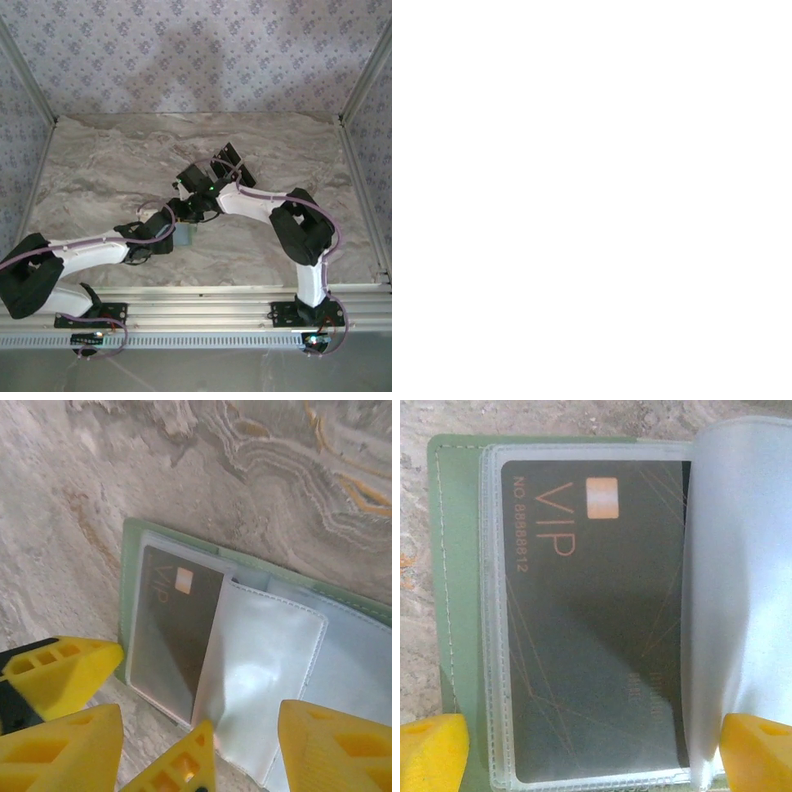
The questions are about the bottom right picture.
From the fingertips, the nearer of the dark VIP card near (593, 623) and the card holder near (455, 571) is the dark VIP card.
